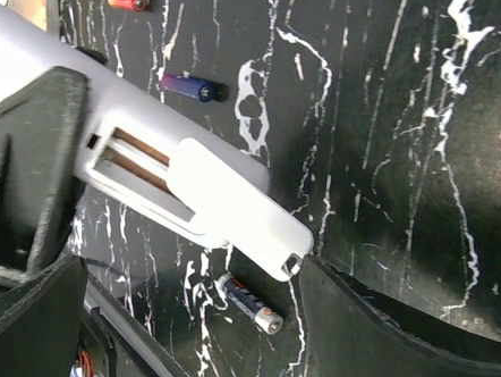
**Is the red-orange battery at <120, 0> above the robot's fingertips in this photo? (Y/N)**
Y.

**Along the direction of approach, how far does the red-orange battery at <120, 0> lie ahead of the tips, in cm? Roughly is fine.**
22 centimeters.

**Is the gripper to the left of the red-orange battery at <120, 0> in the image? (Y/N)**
N.

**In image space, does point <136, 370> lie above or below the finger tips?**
Below.

